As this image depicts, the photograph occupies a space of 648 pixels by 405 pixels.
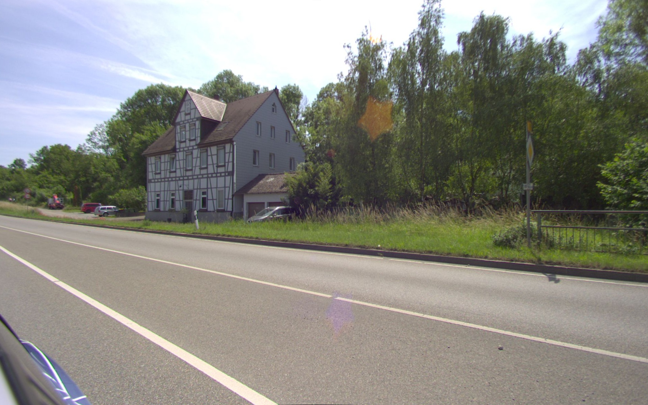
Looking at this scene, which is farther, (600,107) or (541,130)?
(600,107)

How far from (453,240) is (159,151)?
38703mm

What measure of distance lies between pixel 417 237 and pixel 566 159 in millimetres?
13764

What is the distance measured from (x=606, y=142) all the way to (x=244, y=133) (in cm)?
2796

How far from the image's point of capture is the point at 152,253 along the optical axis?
413 inches

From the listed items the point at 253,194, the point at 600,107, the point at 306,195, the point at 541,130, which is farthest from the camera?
the point at 253,194

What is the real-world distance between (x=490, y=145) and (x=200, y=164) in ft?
93.8

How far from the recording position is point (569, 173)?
17942 mm

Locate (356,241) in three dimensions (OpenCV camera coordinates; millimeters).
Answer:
(1148, 1186, 10210)

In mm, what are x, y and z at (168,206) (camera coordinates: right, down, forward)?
(-17441, 524, 39130)

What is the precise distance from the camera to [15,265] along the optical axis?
27.4 feet

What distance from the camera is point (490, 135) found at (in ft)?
55.4

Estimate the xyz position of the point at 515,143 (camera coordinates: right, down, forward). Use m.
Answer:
(9.68, -2.76, 16.61)

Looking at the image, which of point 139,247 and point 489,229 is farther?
point 139,247

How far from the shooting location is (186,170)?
37176 mm

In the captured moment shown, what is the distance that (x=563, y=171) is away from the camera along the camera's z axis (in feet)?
60.2

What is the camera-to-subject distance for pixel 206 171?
116 feet

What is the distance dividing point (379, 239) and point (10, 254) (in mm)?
11424

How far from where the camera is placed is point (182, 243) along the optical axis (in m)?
13.0

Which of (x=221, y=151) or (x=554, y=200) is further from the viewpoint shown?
(x=221, y=151)

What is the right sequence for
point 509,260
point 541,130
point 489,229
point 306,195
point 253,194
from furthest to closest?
point 253,194
point 306,195
point 541,130
point 489,229
point 509,260

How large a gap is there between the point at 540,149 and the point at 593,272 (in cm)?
1271

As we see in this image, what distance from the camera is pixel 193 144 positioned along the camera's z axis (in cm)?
3680
